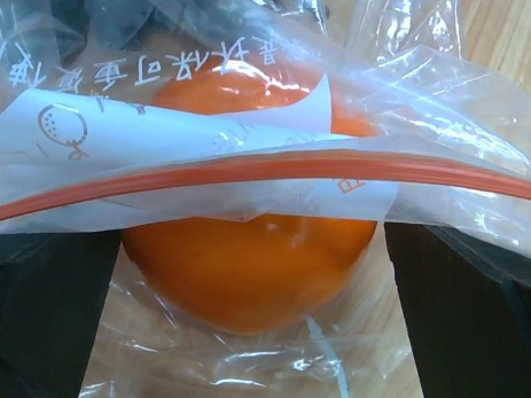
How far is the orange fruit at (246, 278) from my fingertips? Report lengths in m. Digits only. 0.042
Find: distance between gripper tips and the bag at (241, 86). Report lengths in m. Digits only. 0.051
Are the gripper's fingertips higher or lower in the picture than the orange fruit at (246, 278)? higher
